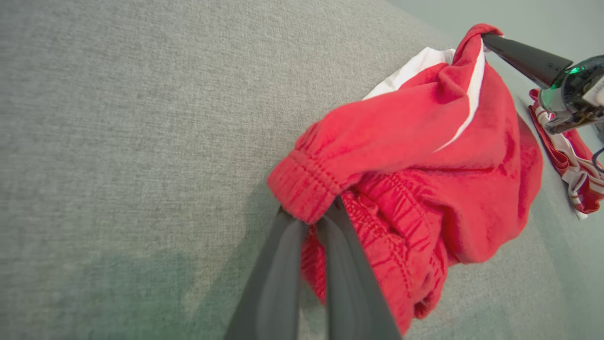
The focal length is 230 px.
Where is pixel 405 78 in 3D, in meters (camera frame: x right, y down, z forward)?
(0.088, -0.072, 0.195)

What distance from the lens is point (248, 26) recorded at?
149 millimetres

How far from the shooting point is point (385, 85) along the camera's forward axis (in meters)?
0.18

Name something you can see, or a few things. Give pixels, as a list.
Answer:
- garment [424, 156]

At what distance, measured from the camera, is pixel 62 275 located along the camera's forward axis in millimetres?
74

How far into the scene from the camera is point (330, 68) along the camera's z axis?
0.550ft

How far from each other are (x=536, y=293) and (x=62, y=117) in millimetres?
360

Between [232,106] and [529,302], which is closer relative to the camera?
[232,106]

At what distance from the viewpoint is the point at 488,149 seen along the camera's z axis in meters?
0.16

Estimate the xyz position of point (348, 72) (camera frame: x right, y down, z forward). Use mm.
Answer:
(35, -70, 176)

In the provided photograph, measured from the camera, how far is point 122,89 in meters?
0.10

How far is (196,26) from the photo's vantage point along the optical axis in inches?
5.17

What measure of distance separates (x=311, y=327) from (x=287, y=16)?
0.20 meters

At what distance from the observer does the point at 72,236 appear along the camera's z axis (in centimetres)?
7.9

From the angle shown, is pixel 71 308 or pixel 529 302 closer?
pixel 71 308

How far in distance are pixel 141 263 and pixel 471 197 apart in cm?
18.8

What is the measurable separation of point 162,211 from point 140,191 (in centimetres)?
1.2

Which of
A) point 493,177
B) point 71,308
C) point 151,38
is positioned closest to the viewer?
point 71,308
